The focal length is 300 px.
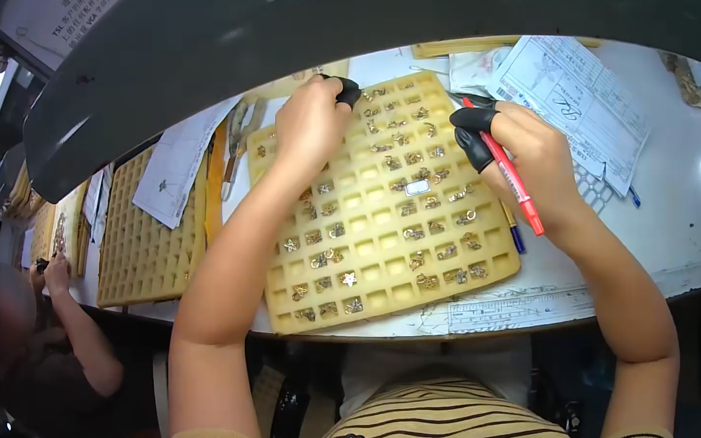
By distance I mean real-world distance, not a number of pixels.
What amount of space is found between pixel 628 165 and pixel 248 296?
1.465 feet

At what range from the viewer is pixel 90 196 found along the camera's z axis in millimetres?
460

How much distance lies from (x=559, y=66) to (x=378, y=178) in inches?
10.74

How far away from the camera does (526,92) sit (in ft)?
0.946

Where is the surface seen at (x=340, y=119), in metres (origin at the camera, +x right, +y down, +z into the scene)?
(-0.010, -0.098, 0.282)

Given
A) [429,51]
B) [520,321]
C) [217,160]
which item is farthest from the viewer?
[217,160]

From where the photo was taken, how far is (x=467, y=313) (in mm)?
261

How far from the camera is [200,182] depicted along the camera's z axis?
1.130 ft

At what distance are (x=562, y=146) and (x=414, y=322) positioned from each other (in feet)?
0.682

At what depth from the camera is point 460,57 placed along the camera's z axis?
329mm

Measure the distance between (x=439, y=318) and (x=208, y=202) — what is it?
298 millimetres

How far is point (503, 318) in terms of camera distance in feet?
0.817

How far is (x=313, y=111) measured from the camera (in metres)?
0.258

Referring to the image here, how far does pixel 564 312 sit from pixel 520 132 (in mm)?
187

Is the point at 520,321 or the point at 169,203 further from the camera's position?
the point at 169,203

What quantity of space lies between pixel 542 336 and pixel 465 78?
652 mm

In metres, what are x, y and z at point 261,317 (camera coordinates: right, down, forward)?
(-0.097, 0.107, 0.303)

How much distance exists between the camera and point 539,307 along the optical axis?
0.241 m

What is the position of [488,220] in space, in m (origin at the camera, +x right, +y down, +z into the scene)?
(0.134, 0.000, 0.270)

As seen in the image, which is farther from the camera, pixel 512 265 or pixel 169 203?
pixel 169 203

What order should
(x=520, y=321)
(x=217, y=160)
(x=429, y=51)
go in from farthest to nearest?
1. (x=217, y=160)
2. (x=429, y=51)
3. (x=520, y=321)

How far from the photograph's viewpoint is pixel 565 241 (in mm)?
187

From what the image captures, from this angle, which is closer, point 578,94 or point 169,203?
point 578,94
